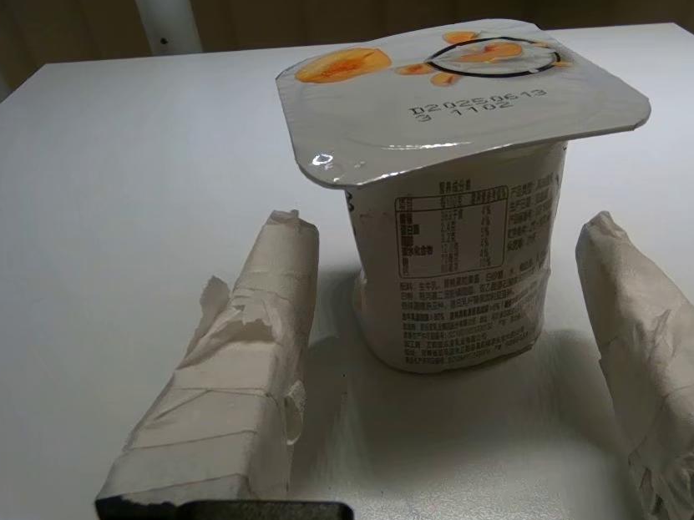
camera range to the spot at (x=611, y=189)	26.6 centimeters
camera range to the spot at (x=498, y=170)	13.5 centimeters
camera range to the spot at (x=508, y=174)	13.7 centimeters
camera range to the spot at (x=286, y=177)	30.8 centimeters
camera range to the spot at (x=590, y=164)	28.0 centimeters
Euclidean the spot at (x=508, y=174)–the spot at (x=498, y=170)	0.3 centimeters
